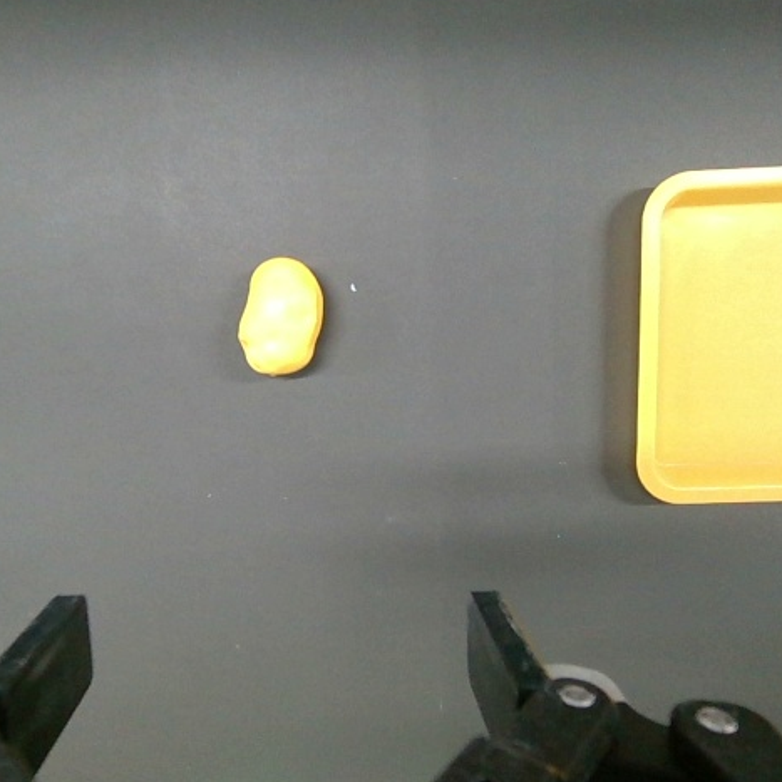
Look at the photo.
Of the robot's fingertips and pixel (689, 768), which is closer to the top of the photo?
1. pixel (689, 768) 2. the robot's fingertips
2.

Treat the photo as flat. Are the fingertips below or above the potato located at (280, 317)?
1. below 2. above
1.

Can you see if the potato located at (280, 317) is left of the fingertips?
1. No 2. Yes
2.

